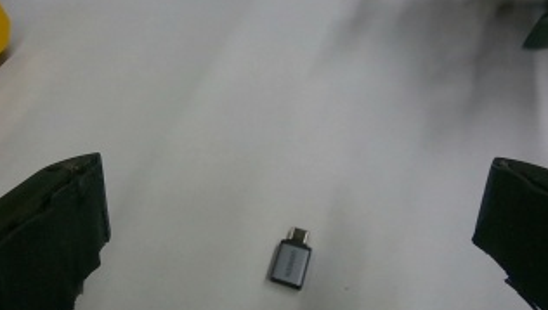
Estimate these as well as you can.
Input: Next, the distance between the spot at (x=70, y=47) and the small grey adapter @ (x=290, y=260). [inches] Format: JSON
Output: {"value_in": 8.0}
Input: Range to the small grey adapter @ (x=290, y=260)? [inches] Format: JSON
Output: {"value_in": 6.4}
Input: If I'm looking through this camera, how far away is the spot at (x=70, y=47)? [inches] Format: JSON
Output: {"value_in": 9.6}
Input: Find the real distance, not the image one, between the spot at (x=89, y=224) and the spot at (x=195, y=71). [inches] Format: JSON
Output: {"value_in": 6.8}
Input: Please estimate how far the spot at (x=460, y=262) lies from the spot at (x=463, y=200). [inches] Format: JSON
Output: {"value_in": 1.3}
